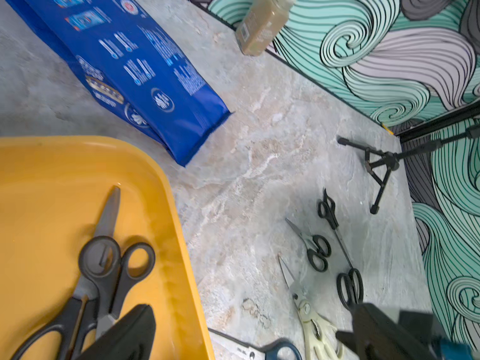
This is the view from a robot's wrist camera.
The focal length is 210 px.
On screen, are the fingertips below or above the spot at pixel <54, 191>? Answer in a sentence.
In the image, the fingertips are below the spot at pixel <54, 191>.
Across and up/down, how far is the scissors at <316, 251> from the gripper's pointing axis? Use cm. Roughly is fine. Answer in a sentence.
It's 11 centimeters right and 17 centimeters down.
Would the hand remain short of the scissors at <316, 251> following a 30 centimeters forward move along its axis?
no
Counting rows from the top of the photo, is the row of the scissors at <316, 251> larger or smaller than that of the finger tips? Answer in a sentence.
The row number is smaller for the scissors at <316, 251>.
